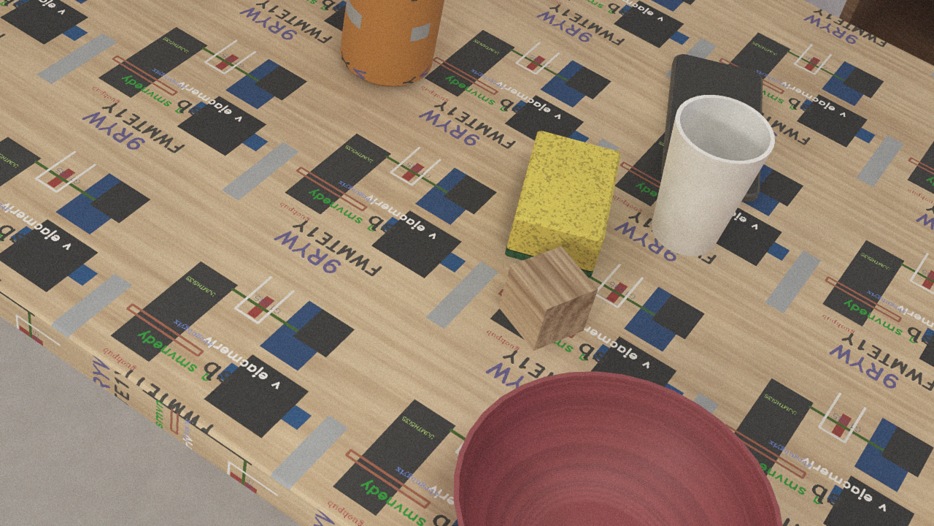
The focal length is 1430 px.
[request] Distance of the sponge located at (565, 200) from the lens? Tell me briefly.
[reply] Roughly 39 inches.
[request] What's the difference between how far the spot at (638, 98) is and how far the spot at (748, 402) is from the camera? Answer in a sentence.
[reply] The spot at (638, 98) sits 8 inches further back.
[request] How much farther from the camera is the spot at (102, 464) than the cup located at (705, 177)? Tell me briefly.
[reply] Around 37 inches deeper.
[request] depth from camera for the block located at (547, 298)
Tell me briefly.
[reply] 36 inches or so.
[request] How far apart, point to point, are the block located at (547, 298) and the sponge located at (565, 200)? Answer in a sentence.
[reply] They're about 4 inches apart.
